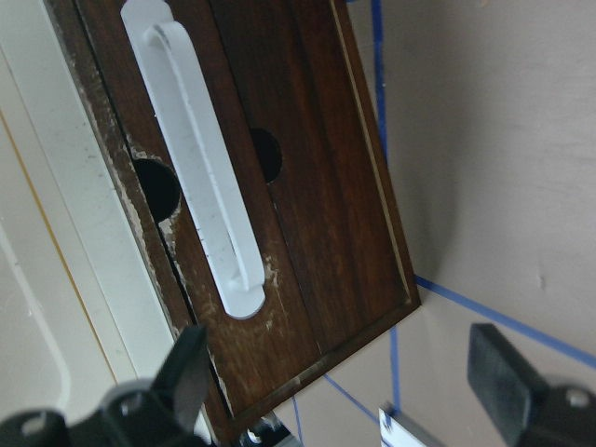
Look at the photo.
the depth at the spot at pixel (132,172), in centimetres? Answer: 25.3 cm.
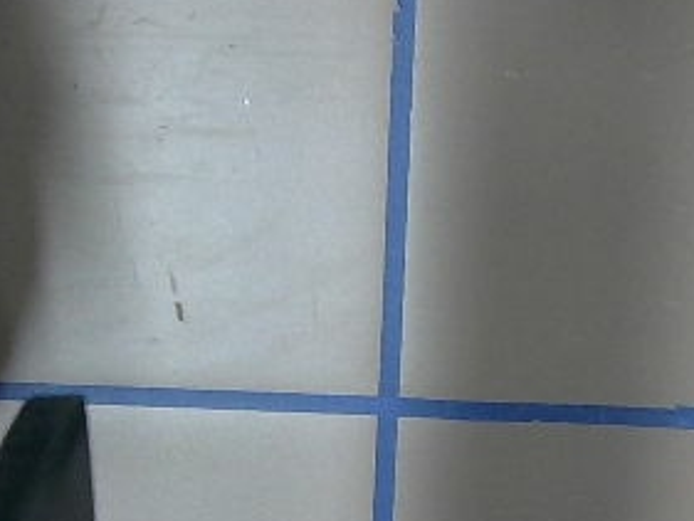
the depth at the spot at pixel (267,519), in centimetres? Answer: 58.6 cm.
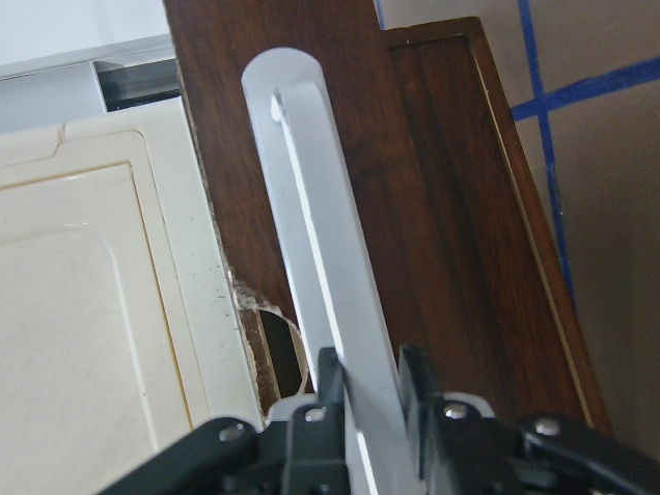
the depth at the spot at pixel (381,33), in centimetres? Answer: 18.6 cm.
